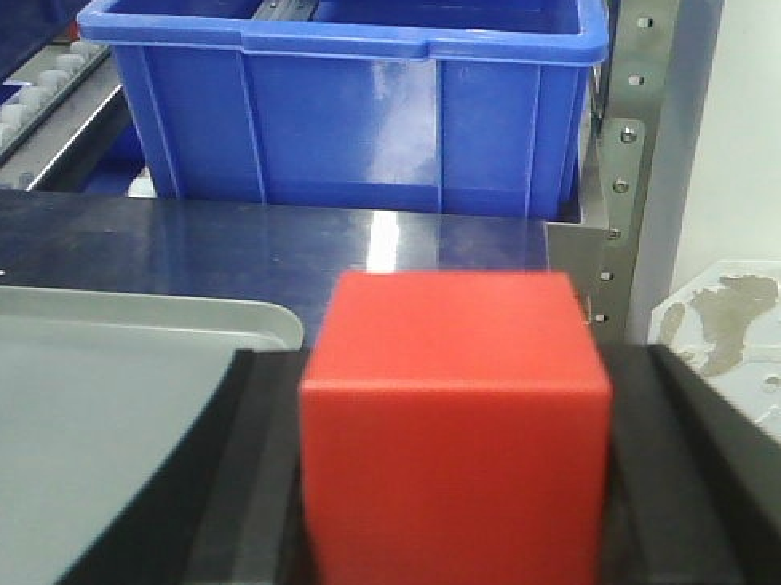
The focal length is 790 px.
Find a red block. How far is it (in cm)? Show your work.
Location: (457, 392)
Opposite edges: (302, 433), (606, 433)
Apparent span = 606 - 302 = 304 px
Physical span ≈ 3.1 cm
Depth = focal length × physical span / apparent span = 790 × 3.1 / 304 = 8.1 cm
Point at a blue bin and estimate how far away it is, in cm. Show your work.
Location: (428, 88)
Opposite edges: (80, 21), (605, 43)
Apparent span = √((605 - 80)² + (43 - 21)²) = 525 px
Physical span ≈ 34.2 cm
Depth = focal length × physical span / apparent span = 790 × 34.2 / 525 = 51.5 cm
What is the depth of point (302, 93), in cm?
54.3
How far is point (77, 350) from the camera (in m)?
0.43
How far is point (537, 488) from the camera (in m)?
0.09
